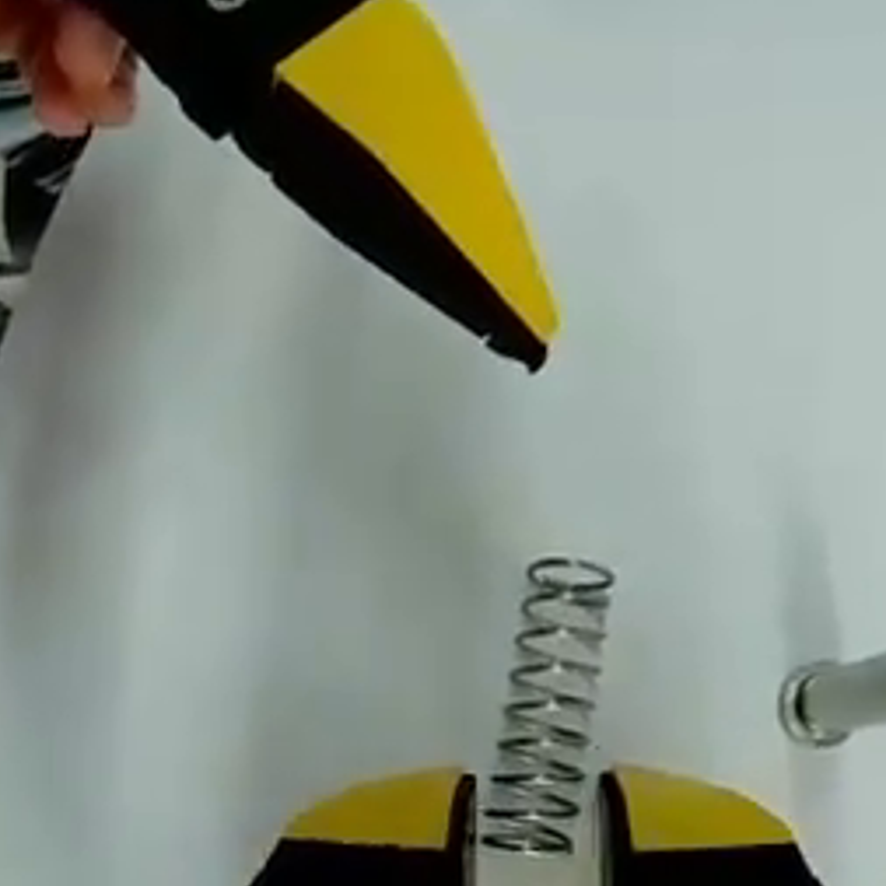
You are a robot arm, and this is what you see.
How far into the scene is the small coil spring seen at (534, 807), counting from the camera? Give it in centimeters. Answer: The small coil spring seen at (534, 807) lies at roughly 11.4 cm from the camera.
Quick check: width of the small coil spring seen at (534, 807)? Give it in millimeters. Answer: The physical width of the small coil spring seen at (534, 807) comes out to 16 mm.
